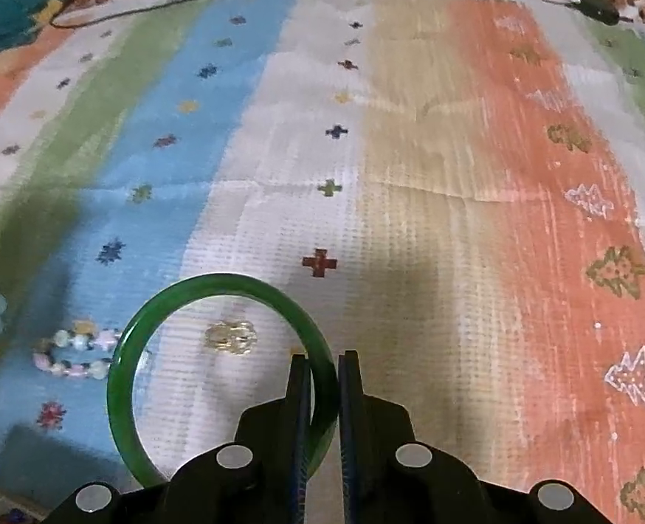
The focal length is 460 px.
What depth would a depth sensor at the camera report for the striped cloth at (480, 149)? Answer in a sentence.
From the lens, the striped cloth at (480, 149) is about 31.9 cm away.
Which is the more distant of point (412, 370) and point (513, 522)? Answer in a sentence.
Between point (412, 370) and point (513, 522), the more distant from the lens is point (412, 370).
What's the z-distance of point (582, 412) from the camera? Answer in a sentence.
Point (582, 412) is at a depth of 20.1 cm.
Depth check: which is nearer the camera, point (561, 432) or point (555, 201)? Answer in a sentence.
Checking point (561, 432) against point (555, 201), the one with less depth is point (561, 432).
Determine the distance from point (582, 412) to the striped cloth at (480, 149). Answer in a sentence.
The direct distance between point (582, 412) and the striped cloth at (480, 149) works out to 20.2 cm.
I'm wondering how far point (555, 201) is from point (561, 432). Answer in a sentence.
Between point (561, 432) and point (555, 201), the distance is 16.1 cm.
Point (395, 206) nearer to the lens than point (114, 458)? True or false?
false
